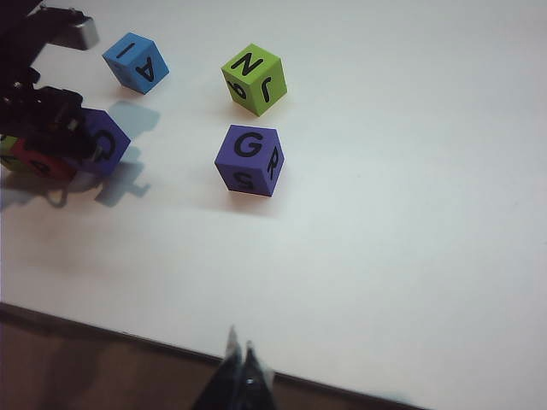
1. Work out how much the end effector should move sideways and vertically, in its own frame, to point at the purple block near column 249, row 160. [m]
The gripper should go 0.025 m to the left and 0.079 m down.
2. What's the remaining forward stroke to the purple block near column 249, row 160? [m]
About 0.280 m, forward only.
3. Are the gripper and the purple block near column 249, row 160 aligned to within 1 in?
nope
